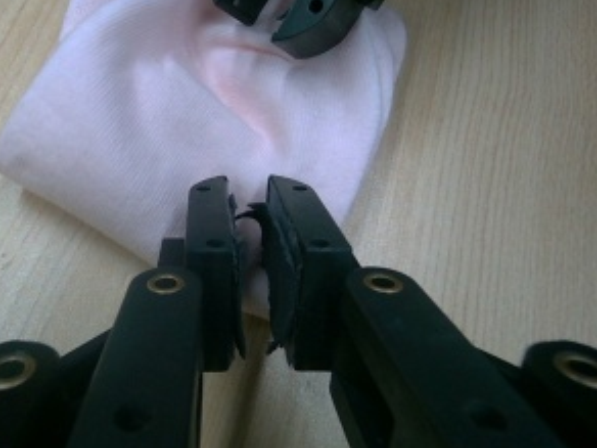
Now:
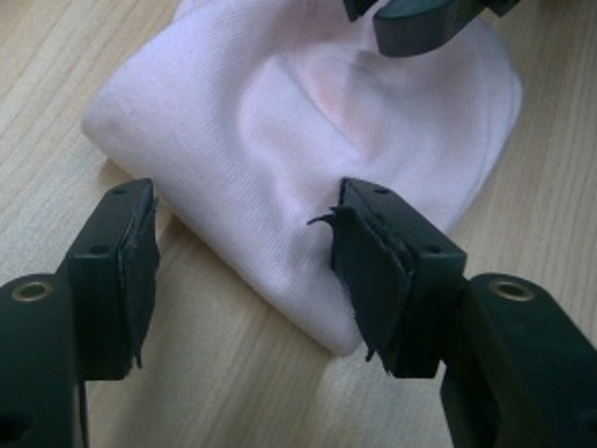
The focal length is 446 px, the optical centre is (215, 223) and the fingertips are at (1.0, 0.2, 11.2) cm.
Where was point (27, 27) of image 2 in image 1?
out of view
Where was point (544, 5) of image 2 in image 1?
out of view
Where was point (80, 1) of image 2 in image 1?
out of view
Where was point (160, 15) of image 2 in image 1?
[49, 13]
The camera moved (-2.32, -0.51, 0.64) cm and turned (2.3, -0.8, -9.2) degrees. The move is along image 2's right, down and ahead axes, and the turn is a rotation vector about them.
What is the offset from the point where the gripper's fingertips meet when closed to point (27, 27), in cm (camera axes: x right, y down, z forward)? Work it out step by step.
In image 1: out of view, so can't triangulate
Depth by eye ≈ 13.6 cm
Right of the camera = (x − centre x) × depth / focal length = (27 − 215) × 13.6 / 446 = -5.7 cm
Down from the camera = (y − centre y) × depth / focal length = (27 − 223) × 13.6 / 446 = -6.0 cm
Offset = (right, down, depth) − fingertips = (-5.7, -6.0, 13.6) − (1.0, 0.2, 11.2) = (-6.7, -6.2, 2.4) cm
Between the fingers? no
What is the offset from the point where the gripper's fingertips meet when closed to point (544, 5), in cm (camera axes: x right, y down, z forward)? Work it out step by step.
In image 1: out of view, so can't triangulate
Depth by eye ≈ 16.1 cm
Right of the camera ≈ 12.1 cm
Down from the camera ≈ -8.0 cm
Offset = (right, down, depth) − fingertips = (12.1, -8.0, 16.1) − (1.0, 0.2, 11.2) = (11.1, -8.2, 4.9) cm
Between the fingers? no
